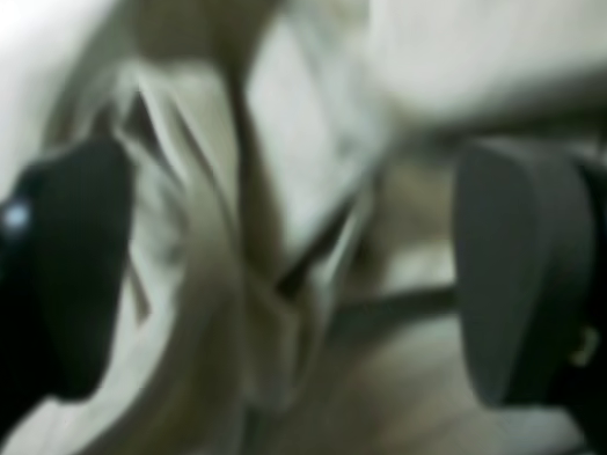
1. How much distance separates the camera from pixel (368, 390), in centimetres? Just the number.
17.2
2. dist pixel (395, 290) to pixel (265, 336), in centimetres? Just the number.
3.4
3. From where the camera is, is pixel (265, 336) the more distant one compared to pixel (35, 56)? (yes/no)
No
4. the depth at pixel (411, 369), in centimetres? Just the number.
17.2
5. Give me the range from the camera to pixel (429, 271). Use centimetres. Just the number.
15.4
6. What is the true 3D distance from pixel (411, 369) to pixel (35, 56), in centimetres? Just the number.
13.6
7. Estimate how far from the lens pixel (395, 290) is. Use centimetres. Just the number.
15.5
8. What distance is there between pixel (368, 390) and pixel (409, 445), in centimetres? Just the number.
1.8
